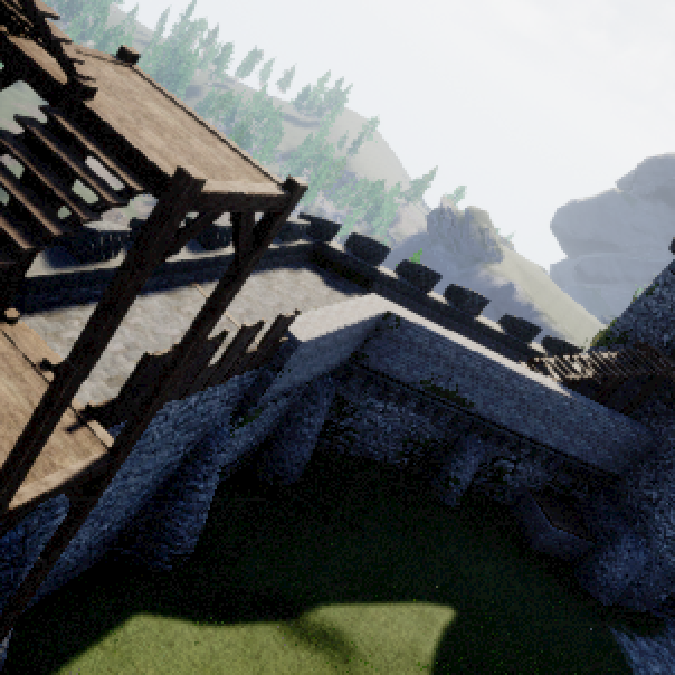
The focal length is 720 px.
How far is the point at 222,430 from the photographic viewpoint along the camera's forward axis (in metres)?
22.0

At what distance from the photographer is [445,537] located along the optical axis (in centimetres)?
3204

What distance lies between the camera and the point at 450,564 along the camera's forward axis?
30549 mm

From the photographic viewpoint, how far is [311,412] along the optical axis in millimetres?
29429

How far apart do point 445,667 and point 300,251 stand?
605 inches

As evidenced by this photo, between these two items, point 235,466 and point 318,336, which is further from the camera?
point 235,466

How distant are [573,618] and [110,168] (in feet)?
101

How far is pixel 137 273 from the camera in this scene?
8.28 m

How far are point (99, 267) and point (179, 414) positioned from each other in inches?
169

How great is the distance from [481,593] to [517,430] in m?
7.49

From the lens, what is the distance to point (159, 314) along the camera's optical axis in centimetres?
1923

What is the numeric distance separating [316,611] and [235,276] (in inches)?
660

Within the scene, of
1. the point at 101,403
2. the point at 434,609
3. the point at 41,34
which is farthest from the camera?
the point at 434,609

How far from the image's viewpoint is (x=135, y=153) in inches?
318

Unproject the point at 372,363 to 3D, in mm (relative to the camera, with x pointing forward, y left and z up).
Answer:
(29694, -1177, -912)

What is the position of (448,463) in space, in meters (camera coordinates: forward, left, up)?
(34.08, -4.63, -5.48)

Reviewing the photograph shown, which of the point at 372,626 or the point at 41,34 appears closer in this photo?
the point at 41,34

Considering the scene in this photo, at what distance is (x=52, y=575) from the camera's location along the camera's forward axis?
19077 millimetres

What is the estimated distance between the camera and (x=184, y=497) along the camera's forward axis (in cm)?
2202

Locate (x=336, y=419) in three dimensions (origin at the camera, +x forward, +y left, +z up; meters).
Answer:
(31.62, 0.28, -3.38)

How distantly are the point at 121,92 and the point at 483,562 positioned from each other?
2723cm

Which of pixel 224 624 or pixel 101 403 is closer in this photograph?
pixel 101 403

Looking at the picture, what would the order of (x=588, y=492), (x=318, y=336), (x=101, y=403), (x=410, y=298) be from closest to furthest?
(x=101, y=403), (x=318, y=336), (x=410, y=298), (x=588, y=492)
